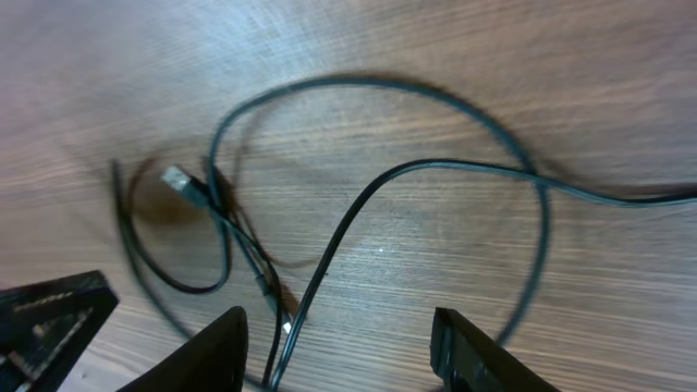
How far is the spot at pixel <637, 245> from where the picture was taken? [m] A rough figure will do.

It's 0.14 metres away.

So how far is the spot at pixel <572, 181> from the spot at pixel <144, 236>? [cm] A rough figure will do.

Looks like 29 centimetres.

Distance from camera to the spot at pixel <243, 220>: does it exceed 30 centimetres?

No

